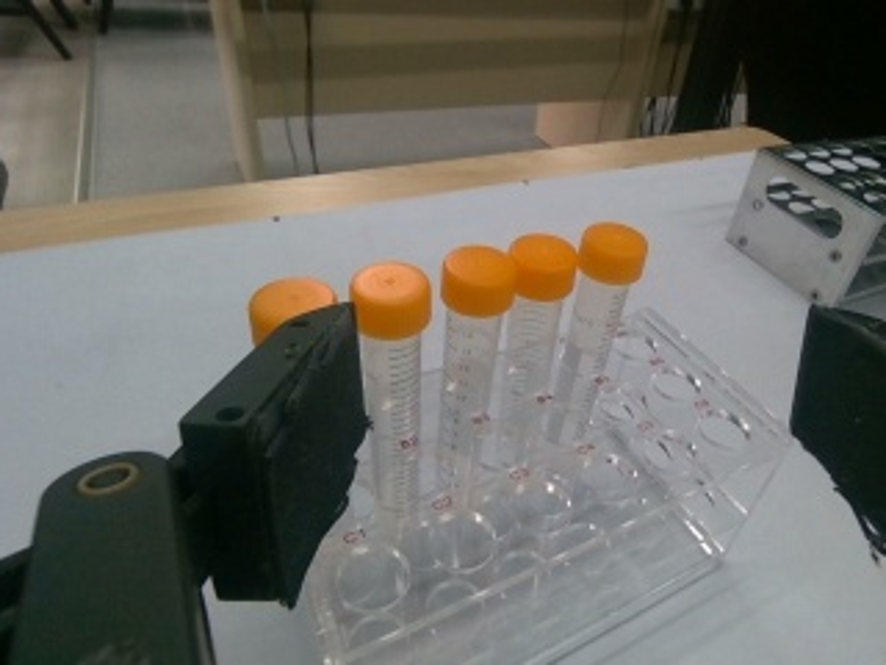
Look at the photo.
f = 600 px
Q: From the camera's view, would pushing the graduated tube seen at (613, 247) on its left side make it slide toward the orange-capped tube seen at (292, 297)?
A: No.
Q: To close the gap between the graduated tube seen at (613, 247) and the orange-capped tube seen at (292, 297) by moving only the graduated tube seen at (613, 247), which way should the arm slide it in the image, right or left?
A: Left.
